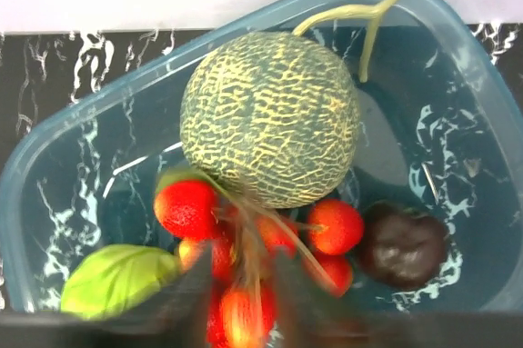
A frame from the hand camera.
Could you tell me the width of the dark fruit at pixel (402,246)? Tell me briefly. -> roughly 0.054 m
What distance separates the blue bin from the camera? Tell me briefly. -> It's roughly 0.357 m from the lens.
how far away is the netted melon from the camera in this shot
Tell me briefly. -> Looks like 0.193 m.
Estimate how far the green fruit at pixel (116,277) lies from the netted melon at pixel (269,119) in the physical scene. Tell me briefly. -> Straight line: 0.150 m.
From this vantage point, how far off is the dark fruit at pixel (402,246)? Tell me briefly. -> The dark fruit at pixel (402,246) sits about 0.239 m away.
